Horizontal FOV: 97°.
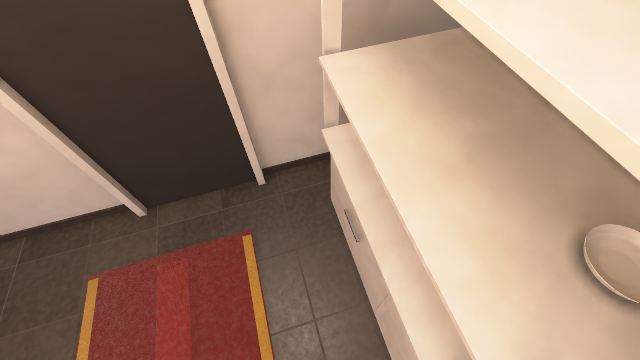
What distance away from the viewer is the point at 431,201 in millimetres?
1005

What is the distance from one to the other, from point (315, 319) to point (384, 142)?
163.0cm

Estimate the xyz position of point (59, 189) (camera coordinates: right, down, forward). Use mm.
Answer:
(-2161, 79, 2356)

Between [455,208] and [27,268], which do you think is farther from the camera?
[27,268]

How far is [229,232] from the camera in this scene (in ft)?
8.601

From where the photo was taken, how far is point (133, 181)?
2.447 m

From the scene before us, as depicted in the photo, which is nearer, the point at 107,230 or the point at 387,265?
the point at 387,265

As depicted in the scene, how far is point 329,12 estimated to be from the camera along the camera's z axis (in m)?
1.384

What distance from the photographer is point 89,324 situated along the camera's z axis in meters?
2.198

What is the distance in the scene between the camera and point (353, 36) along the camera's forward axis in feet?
6.678

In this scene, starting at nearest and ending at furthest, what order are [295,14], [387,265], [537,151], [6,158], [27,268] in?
[537,151], [387,265], [295,14], [6,158], [27,268]

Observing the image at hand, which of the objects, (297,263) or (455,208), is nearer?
(455,208)

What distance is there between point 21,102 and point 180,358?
1.924 meters

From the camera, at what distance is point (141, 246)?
2571 mm

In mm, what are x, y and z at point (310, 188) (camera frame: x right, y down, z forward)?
(-96, 86, 2865)

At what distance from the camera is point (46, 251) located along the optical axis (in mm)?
2571

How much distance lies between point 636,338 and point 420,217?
61.7 centimetres

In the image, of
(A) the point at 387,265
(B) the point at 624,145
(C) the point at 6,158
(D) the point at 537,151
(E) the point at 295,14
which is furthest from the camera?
(C) the point at 6,158

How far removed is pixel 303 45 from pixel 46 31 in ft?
4.581

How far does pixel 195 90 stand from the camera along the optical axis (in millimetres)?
1944

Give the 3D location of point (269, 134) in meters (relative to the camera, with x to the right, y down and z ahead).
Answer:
(-0.455, -0.410, 2.560)

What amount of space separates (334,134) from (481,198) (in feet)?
3.658

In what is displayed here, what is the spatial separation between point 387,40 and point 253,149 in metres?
1.381
